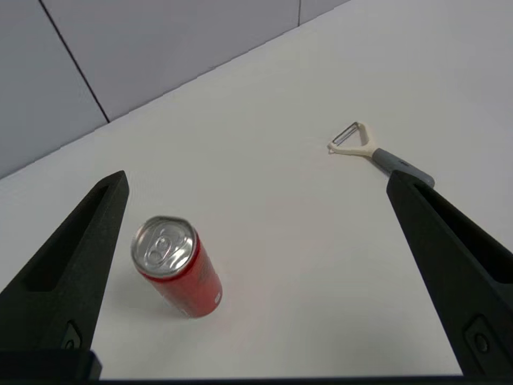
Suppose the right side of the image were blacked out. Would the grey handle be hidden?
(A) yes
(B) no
A

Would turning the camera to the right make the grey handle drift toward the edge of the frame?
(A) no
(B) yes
A

